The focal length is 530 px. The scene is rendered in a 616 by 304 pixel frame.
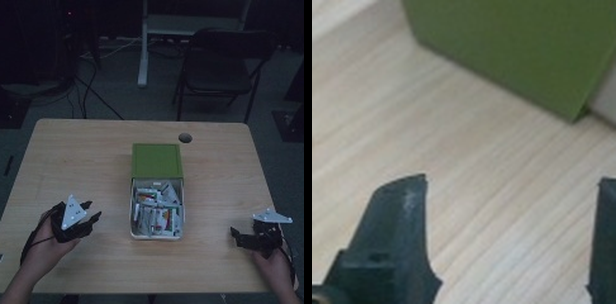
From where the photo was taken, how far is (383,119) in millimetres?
271

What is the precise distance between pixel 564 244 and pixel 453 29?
12.7 centimetres

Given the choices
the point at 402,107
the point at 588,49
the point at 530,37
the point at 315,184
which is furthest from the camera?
the point at 402,107

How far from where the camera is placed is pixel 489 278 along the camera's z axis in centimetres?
19.5

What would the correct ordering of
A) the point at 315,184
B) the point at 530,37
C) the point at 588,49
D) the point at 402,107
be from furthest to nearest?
the point at 402,107
the point at 315,184
the point at 530,37
the point at 588,49

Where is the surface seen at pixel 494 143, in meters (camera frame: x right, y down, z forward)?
(0.014, -0.003, 0.243)

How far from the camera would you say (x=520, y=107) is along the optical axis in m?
0.256

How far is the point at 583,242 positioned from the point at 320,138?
5.76 inches

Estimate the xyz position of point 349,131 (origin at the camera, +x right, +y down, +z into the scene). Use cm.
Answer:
(-5.9, -1.0, 27.1)

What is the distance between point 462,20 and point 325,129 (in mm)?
90

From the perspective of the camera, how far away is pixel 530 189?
0.724 feet

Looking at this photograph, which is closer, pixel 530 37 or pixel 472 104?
pixel 530 37

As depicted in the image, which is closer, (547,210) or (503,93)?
(547,210)

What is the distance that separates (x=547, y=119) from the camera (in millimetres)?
247

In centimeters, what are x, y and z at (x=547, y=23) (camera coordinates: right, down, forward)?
(3.2, -5.0, 21.0)

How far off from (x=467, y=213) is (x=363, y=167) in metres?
0.061

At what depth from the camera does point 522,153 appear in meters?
0.236

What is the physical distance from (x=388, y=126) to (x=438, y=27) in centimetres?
5.8

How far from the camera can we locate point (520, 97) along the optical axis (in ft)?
0.855

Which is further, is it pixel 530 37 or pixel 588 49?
pixel 530 37

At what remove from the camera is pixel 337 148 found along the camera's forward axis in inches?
10.40

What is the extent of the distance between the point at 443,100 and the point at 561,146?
7.0 cm

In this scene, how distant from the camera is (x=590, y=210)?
0.207 meters
